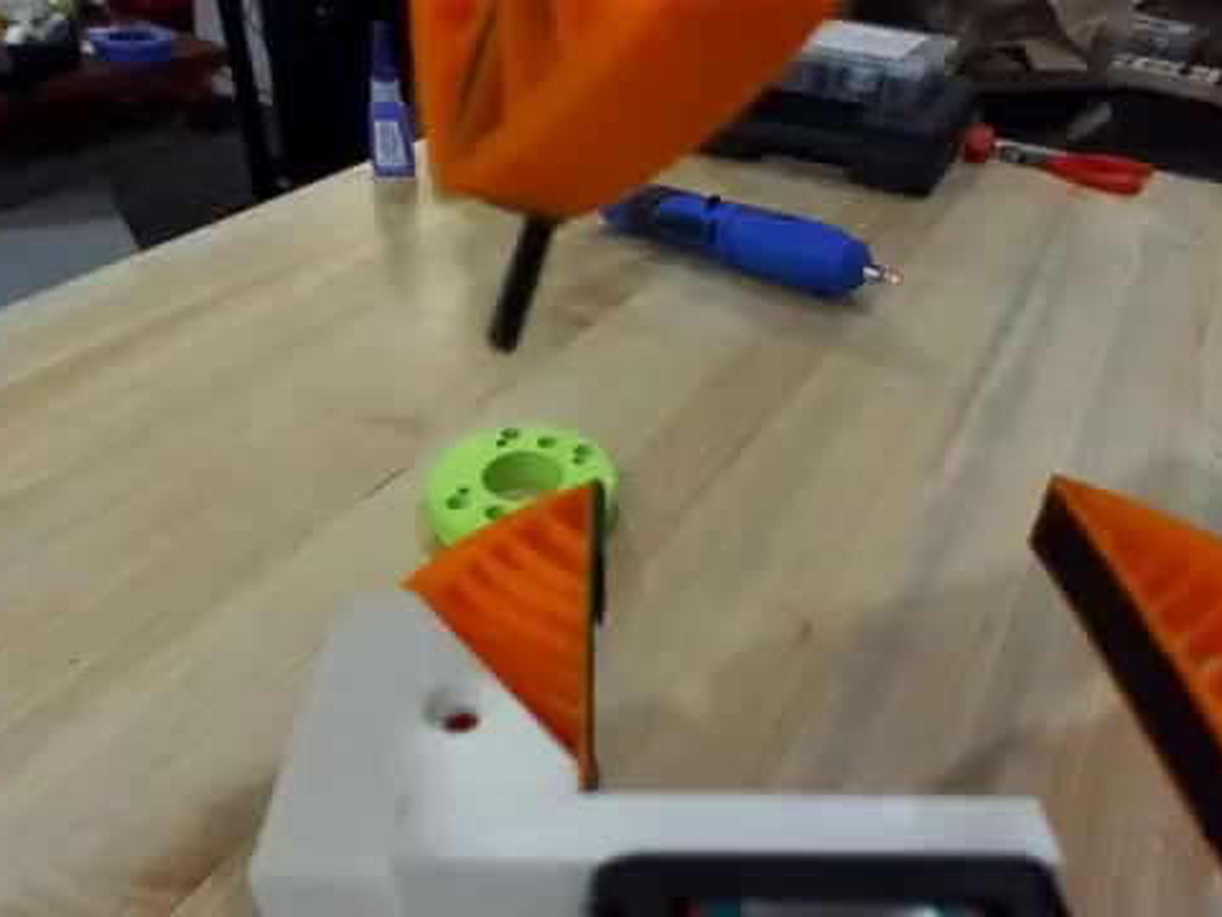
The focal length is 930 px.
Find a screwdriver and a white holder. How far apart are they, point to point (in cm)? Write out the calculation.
Screwdriver: at (747, 243), depth ≈ 62.6 cm
White holder: at (418, 742), depth ≈ 13.2 cm
Gap in the image plane ≈ 22.5 cm
Depth gap = 62.6 - 13.2 = 49.4 cm
Straight-line distance = sqrt(gap in the image plane^2 + depth gap^2) = sqrt(22.5^2 + 49.4^2) = 54.3 cm
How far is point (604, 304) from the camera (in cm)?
61.0
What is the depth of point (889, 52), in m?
0.77
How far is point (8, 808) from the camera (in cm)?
30.9
